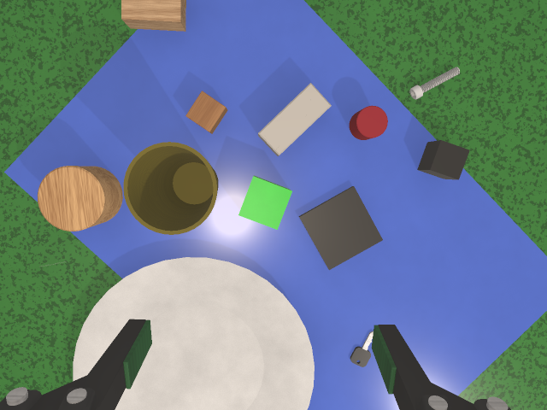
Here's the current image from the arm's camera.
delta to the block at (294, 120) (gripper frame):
right by 2.3cm, up by 5.4cm and forward by 24.9cm
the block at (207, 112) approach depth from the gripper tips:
25.5cm
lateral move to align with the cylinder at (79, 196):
left by 16.9cm
